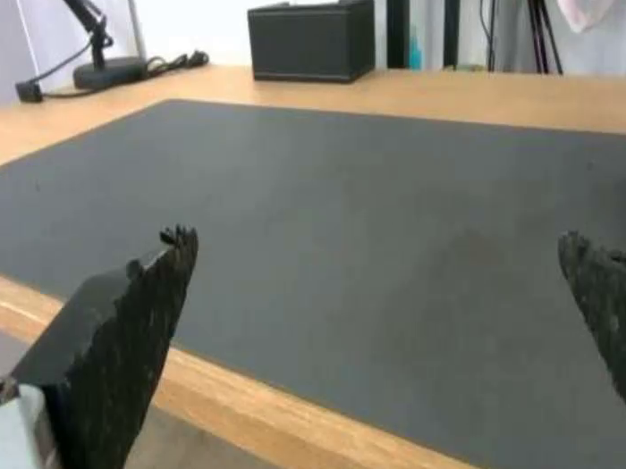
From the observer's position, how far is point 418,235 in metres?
0.328

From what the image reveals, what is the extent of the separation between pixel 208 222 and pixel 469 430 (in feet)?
0.865

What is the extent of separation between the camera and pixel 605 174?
367 mm

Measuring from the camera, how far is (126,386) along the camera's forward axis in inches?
3.68

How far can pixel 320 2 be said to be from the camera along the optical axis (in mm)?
787

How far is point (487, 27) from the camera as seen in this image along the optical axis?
1.750 meters

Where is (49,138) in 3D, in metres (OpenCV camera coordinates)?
(-0.377, -0.104, 0.648)

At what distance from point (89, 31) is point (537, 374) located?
3.248ft

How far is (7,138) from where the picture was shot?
0.668m

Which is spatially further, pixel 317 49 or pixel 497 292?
pixel 317 49

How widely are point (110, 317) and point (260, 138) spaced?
1.557ft

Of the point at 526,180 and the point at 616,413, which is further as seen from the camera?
the point at 526,180

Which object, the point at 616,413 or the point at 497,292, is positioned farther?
the point at 497,292

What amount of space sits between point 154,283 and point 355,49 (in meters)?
0.704

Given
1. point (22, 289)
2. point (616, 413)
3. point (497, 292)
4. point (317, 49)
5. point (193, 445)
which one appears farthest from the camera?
point (193, 445)

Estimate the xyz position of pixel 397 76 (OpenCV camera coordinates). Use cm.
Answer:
(15.1, -21.1, 77.1)

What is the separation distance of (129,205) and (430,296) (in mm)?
308

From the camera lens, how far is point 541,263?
28.2 cm

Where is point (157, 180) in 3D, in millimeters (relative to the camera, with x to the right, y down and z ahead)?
(-165, -43, 475)

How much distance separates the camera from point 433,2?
1.352 metres

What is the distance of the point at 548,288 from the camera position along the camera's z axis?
26.0 cm

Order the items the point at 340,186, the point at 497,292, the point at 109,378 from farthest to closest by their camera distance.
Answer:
the point at 340,186
the point at 497,292
the point at 109,378

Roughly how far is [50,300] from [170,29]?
33.96 inches
